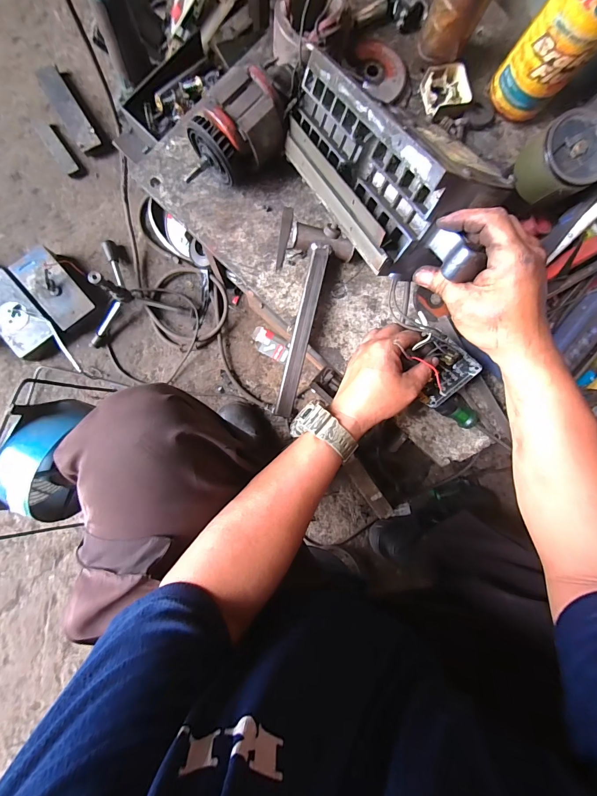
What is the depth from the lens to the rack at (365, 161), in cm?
35.8
